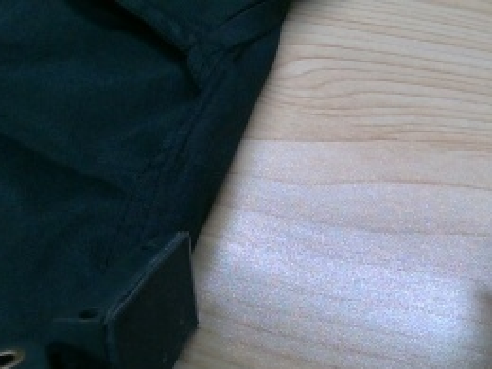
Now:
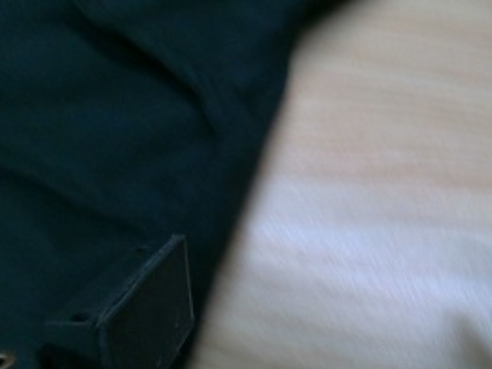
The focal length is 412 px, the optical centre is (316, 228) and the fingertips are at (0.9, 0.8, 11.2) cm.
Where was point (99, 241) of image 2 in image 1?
[75, 198]
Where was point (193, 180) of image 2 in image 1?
[177, 139]
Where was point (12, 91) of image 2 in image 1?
out of view
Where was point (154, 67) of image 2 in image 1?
[140, 28]
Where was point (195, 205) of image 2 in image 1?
[178, 162]
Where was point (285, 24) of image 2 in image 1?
out of view
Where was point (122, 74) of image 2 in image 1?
[106, 36]
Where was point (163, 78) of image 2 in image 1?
[149, 39]
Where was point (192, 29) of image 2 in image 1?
out of view
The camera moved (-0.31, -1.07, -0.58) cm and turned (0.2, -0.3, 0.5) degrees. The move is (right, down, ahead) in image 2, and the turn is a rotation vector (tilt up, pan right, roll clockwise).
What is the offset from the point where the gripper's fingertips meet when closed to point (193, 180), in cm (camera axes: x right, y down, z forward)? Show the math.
Match in image 1: (177, 139)
Lens distortion: small
With the camera's turn undone = (177, 139) rotated by (-0.2, 0.3, -0.5) degrees = (179, 142)
Parallax in y = 142 - 180 = -38 px
Pixels from centre = 142 - 228 = -86 px
Depth = (focal length * move down - pixels from centre * move ahead) / parallax = (412 * (-1.07) - (-86) * (-0.58)) / (-38) = (-440.84 - 49.88) / (-38) = -490.72 / (-38) = 12.9 cm
Right of the camera = (x - centre x) * depth / focal length = (193 - 316) * 12.9 / 412 = -3.9 cm
Down from the camera = (y - centre y) * depth / focal length = (180 - 228) * 12.9 / 412 = -1.5 cm
From the fingertips = (right, down, depth) - fingertips = (-3.9, -1.5, 12.9) - (0.9, 0.8, 11.2) = (-4.8, -2.3, 1.7) cm
Between the fingers? no
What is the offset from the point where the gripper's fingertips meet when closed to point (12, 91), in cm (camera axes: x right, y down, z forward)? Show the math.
Match in image 1: out of view, so can't triangulate
Depth ~ 14.1 cm
Right of the camera = (x - centre x) * depth / focal length = (12 - 316) * 14.1 / 412 = -10.4 cm
Down from the camera = (y - centre y) * depth / focal length = (91 - 228) * 14.1 / 412 = -4.7 cm
From the fingertips = (right, down, depth) - fingertips = (-10.4, -4.7, 14.1) - (0.9, 0.8, 11.2) = (-11.3, -5.5, 2.9) cm
Between the fingers? no
